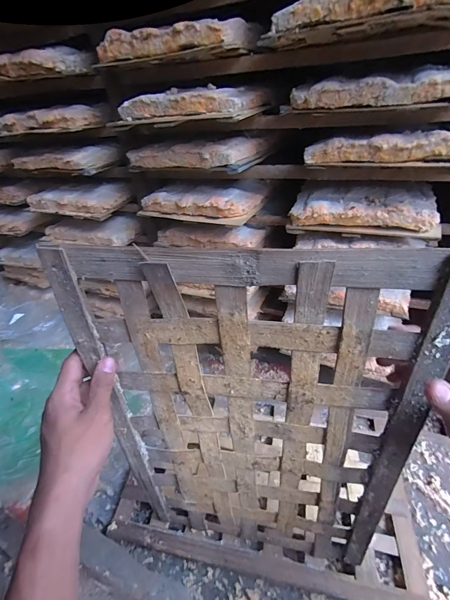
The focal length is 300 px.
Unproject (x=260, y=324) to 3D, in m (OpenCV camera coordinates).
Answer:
(0.032, 0.022, 0.269)

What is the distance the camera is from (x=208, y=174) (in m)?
0.603

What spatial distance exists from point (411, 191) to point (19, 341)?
3.203 feet

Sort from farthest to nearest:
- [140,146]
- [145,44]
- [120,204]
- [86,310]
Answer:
[120,204] → [140,146] → [145,44] → [86,310]

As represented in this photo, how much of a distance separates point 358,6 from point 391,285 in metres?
0.328

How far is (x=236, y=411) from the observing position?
34.5 centimetres

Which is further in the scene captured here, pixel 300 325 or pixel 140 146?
pixel 140 146

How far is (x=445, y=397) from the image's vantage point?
21.9 centimetres

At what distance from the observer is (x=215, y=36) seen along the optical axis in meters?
0.392

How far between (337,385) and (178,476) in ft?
0.961

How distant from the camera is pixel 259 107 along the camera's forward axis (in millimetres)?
484

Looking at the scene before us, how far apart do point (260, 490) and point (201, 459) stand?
4.03 inches

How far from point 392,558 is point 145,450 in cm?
44.7

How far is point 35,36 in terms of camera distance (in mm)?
526

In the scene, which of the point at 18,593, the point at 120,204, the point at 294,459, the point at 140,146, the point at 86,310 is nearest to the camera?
the point at 18,593

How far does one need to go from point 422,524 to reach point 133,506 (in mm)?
527

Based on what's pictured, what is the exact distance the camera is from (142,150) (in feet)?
1.784

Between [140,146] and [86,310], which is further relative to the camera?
[140,146]

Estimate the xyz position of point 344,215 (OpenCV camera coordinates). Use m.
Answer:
(0.188, -0.133, 0.468)

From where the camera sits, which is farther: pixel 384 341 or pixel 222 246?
pixel 222 246

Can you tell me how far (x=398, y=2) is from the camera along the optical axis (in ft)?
1.021

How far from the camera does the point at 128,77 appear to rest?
537 millimetres

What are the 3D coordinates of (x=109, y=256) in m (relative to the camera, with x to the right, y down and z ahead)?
(-0.097, -0.037, 0.251)
